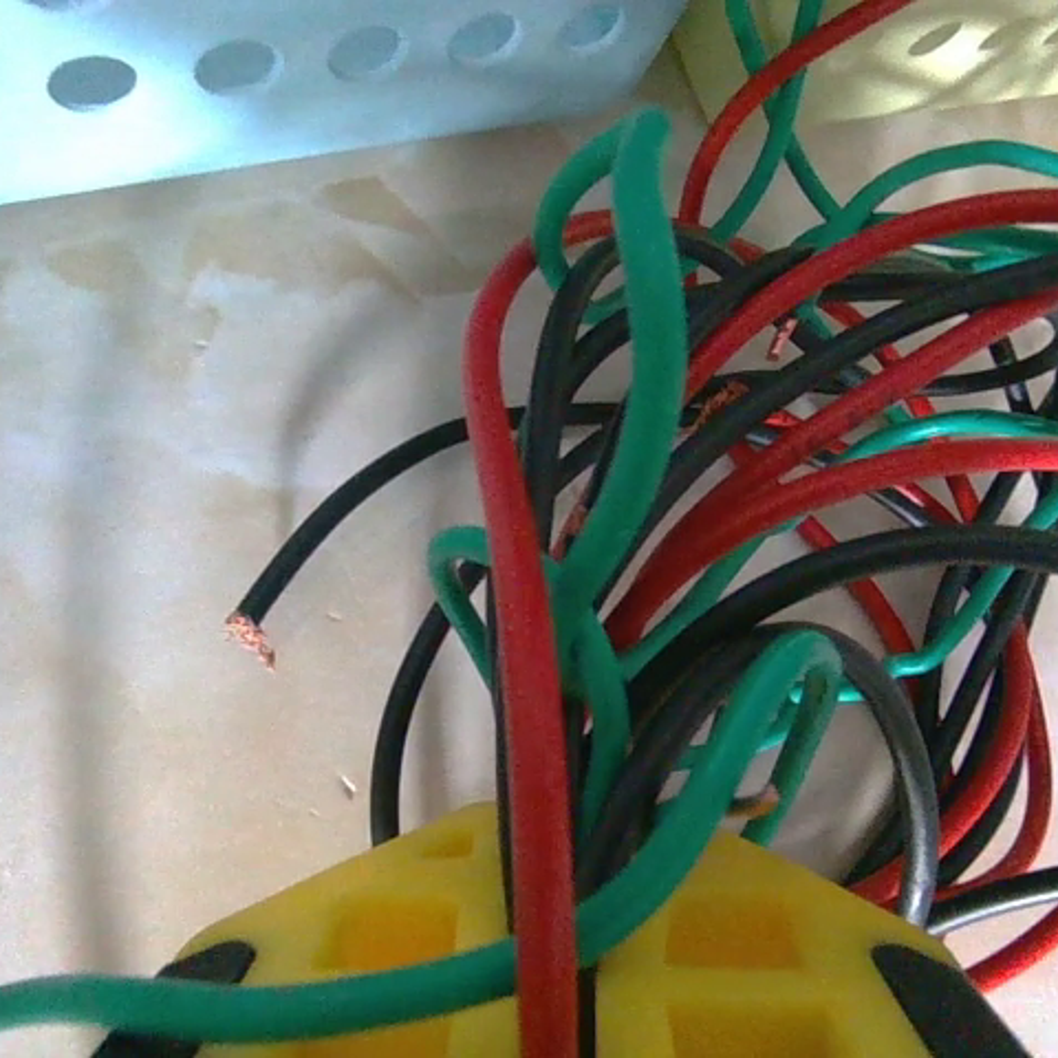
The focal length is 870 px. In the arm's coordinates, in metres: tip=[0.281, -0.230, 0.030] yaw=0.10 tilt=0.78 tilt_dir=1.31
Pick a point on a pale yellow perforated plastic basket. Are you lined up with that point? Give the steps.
Pale yellow perforated plastic basket: pixel (946, 54)
Spot straight below the gripper: (514, 840)
Gap right in the image ≈ 0.061 m
Gap up in the image ≈ 0.117 m
Image right, in the arm's axes = (cos(yaw), sin(yaw)) = (cos(0.10), sin(0.10)) = (0.995, 0.100)
Image up, in the arm's axes = (-sin(yaw), cos(yaw)) = (-0.100, 0.995)
Move = gap right * image right + gap up * image up = 0.061 * (0.995, 0.100) + 0.117 * (-0.100, 0.995) = (0.049, 0.123) m
Goal = tip + move = (0.281, -0.230) + (0.049, 0.123) = (0.330, -0.107) m
Length of the move = sqrt(0.049^2 + 0.123^2) = 0.132 m
Lined up (within 0.02 m)? 0.132 >= 0.02, so no
